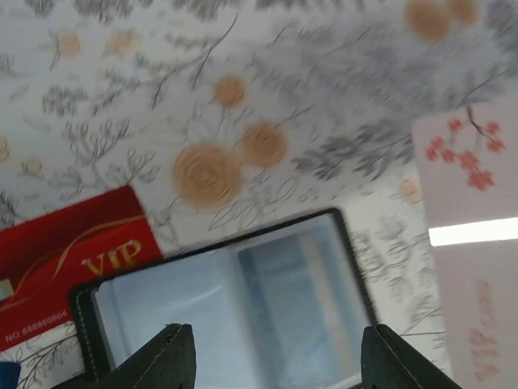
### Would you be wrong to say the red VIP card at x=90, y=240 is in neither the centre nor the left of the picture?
yes

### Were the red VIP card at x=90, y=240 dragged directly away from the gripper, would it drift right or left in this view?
left

